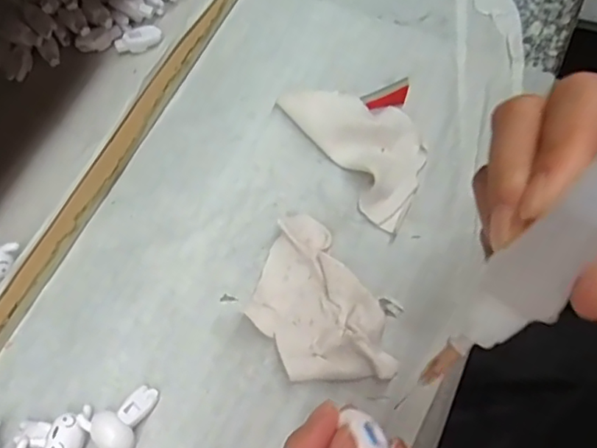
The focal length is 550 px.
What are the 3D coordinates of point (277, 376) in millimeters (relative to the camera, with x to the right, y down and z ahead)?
(-11, 77, 275)

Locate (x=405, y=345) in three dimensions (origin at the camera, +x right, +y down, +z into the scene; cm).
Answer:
(5.5, 6.3, 28.7)

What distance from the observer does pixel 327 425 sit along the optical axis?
0.186 m

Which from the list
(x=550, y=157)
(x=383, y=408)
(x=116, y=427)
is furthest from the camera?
(x=383, y=408)

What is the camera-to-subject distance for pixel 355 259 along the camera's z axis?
12.05 inches

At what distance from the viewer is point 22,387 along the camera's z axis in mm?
269

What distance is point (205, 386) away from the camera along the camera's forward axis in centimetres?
27.4

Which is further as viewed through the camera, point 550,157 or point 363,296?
point 363,296

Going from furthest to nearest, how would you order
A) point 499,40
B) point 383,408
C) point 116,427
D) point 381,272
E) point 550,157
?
1. point 499,40
2. point 381,272
3. point 383,408
4. point 116,427
5. point 550,157

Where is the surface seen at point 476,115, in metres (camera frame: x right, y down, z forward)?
(0.108, -0.066, 0.351)

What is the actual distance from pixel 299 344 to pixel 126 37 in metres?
0.214

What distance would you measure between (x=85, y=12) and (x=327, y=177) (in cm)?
18.1

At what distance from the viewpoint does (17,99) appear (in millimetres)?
329

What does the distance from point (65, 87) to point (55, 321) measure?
0.480ft

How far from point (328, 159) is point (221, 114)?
0.074m

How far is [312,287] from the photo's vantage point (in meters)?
0.296

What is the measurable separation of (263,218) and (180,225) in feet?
0.158

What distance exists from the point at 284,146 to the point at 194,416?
16.5 cm

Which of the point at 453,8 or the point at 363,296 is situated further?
the point at 453,8

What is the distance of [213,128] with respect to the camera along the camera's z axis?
340mm

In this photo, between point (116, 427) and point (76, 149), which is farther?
point (76, 149)

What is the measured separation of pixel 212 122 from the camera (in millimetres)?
342

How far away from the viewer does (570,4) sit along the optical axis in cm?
39.8
